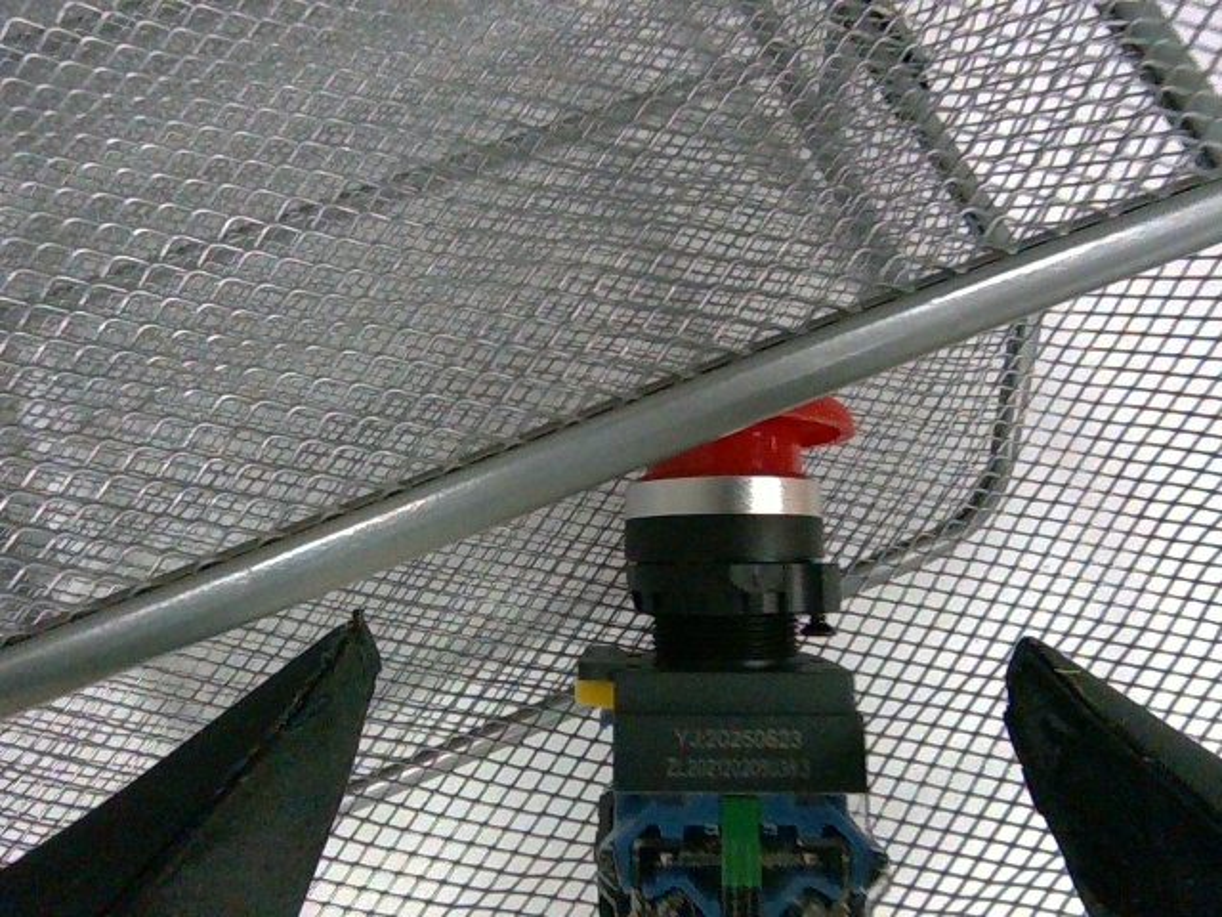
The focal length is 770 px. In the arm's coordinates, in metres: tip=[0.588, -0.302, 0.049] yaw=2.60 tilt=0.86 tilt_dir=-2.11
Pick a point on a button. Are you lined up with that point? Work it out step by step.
Button: at (734, 633)
Where the gripper would land if lowered straight down: (676, 630)
Error right in the picture ≈ 0.007 m
Error up in the picture ≈ 0.000 m
Picture right, in the arm's axes = (cos(yaw), sin(yaw)) = (cos(2.60), sin(2.60)) = (-0.857, 0.516)
Picture up, in the arm's axes = (-sin(yaw), cos(yaw)) = (-0.516, -0.857)
Move = error right × picture right + error up × picture up = 0.007 × (-0.857, 0.516) + 0.000 × (-0.516, -0.857) = (-0.006, 0.004) m
Goal = tip + move = (0.588, -0.302) + (-0.006, 0.004) = (0.582, -0.298) m
Length of the move = √((-0.006)² + 0.004²) = 0.007 m
Lined up (within 0.02 m)? 0.007 < 0.02, so yes
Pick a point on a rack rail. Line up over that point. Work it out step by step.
Rack rail: at (573, 461)
Where the gripper would land if lowered straight down: (676, 630)
Error right in the picture ≈ -0.014 m
Error up in the picture ≈ 0.021 m
Picture right, in the arm's axes = (cos(yaw), sin(yaw)) = (cos(2.60), sin(2.60)) = (-0.857, 0.516)
Picture up, in the arm's axes = (-sin(yaw), cos(yaw)) = (-0.516, -0.857)
Move = error right × picture right + error up × picture up = -0.014 × (-0.857, 0.516) + 0.021 × (-0.516, -0.857) = (0.001, -0.025) m
Goal = tip + move = (0.588, -0.302) + (0.001, -0.025) = (0.589, -0.327) m
Length of the move = √(0.001² + (-0.025)²) = 0.025 m
Lined up to begin with (within 0.02 m)? 0.025 ≥ 0.02, so no
